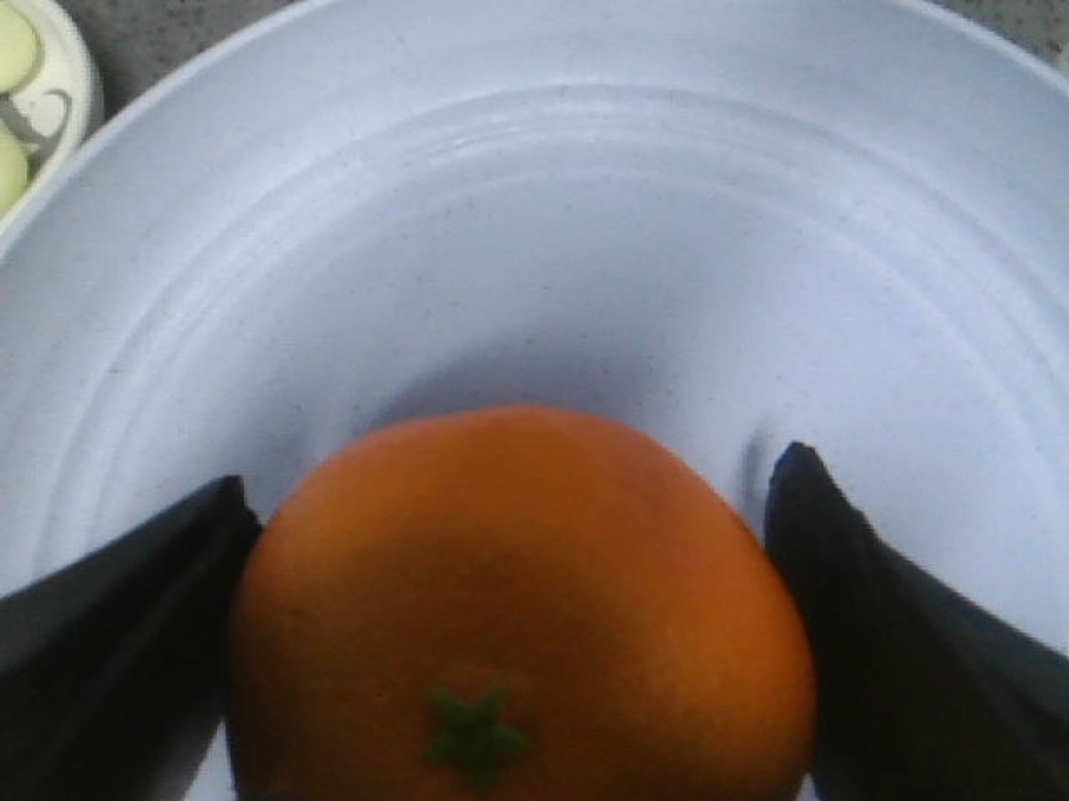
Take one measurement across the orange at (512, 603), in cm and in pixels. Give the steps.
Real size ≈ 6.1 cm
Edge pixels: (236, 603), (790, 603)
Apparent size = 790 - 236 = 554 px
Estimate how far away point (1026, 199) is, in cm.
13.9
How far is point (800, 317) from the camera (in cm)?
14.9
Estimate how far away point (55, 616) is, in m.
0.071
